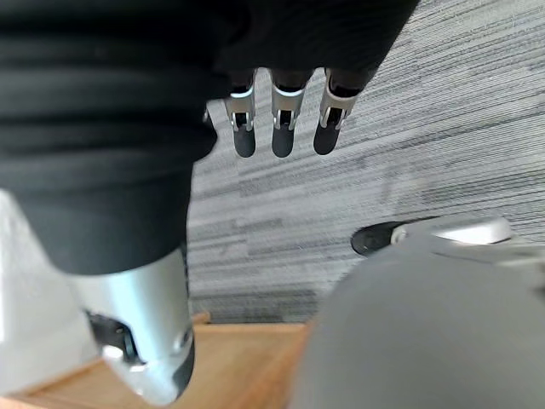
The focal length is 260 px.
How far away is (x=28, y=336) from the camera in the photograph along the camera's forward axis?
0.512 metres

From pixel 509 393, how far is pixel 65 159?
0.176 m

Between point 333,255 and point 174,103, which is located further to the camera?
point 333,255

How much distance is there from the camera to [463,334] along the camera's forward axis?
0.375 feet

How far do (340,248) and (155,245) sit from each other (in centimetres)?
53.4

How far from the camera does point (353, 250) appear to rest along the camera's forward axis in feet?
1.933

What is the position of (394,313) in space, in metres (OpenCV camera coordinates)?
(0.070, 0.054, 0.140)

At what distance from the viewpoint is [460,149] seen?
0.520 m

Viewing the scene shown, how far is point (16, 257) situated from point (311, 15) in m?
0.695

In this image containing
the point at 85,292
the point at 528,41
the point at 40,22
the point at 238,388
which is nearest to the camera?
the point at 40,22

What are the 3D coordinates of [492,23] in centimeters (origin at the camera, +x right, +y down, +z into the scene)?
(45.8, -38.5, 50.4)

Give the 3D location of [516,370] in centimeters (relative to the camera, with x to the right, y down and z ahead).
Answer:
(9.5, 5.9, 9.5)

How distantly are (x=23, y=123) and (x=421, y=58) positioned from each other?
705 millimetres

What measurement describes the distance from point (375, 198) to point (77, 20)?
59.1cm

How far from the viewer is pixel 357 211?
59.3 centimetres

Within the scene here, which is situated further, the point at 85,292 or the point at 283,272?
the point at 283,272

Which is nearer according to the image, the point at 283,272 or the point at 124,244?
the point at 124,244

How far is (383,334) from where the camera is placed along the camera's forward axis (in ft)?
0.432

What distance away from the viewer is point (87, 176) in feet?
0.298

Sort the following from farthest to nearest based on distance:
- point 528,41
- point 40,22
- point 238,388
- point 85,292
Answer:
point 528,41
point 238,388
point 85,292
point 40,22

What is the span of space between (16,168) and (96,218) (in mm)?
30

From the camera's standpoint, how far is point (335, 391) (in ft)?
0.403

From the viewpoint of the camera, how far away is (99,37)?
2.81 inches
